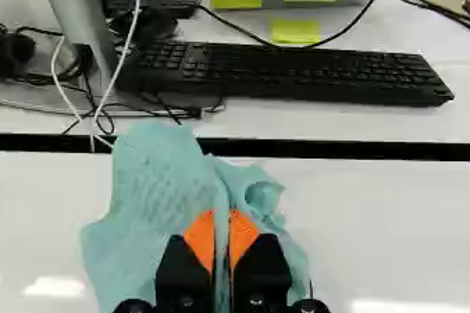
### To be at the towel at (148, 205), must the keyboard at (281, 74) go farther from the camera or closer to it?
closer

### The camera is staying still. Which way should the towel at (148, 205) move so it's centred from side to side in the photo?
right

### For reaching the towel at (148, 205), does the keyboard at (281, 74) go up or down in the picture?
down

